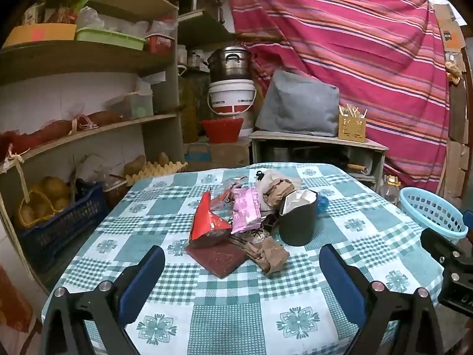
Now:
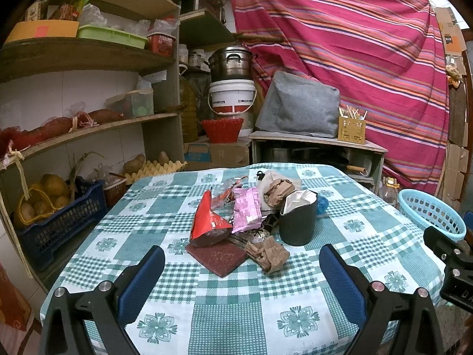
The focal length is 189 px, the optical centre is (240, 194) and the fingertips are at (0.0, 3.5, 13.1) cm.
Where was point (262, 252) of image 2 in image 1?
[261, 252]
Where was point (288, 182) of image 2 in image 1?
[287, 182]
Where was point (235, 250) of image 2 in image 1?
[235, 251]
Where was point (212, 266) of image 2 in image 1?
[211, 267]
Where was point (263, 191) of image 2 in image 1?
[262, 191]
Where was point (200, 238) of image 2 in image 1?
[200, 239]
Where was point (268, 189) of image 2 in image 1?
[268, 189]
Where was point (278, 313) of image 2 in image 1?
[277, 314]
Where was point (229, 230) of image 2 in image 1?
[228, 230]
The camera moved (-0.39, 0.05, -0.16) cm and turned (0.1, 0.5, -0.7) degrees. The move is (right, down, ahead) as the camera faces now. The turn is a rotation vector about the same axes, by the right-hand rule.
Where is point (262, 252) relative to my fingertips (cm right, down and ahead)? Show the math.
Same point in image 1: (261, 252)
Lens distortion: small
With the camera's turn undone = (261, 252) rotated by (-0.1, -0.5, 0.7) degrees = (259, 253)
Disparity in x = 259 - 262 = -3 px, too small to triangulate
Depth ≈ 22.6 cm
Right of the camera ≈ 2.7 cm
Down from the camera ≈ 7.1 cm
From the fingertips = (right, down, depth) - fingertips = (2.7, 7.1, 22.6) - (0.0, 3.5, 13.1) = (2.7, 3.6, 9.5) cm
If I closed now, would that point be between the fingertips? no
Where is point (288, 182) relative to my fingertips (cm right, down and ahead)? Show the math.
Same point in image 1: (287, 182)
Lens distortion: small
With the camera's turn undone = (287, 182) rotated by (-0.1, -0.5, 0.7) degrees = (285, 183)
Disparity in x = 285 - 288 = -3 px, too small to triangulate
Depth ≈ 29.4 cm
Right of the camera = (x - centre x) × depth / focal length = (288 - 240) × 29.4 / 189 = 7.5 cm
Down from the camera = (y - centre y) × depth / focal length = (182 - 194) × 29.4 / 189 = -1.9 cm
From the fingertips = (right, down, depth) - fingertips = (7.5, -1.9, 29.4) - (0.0, 3.5, 13.1) = (7.5, -5.4, 16.3) cm
If I closed now, would that point be between the fingertips? no
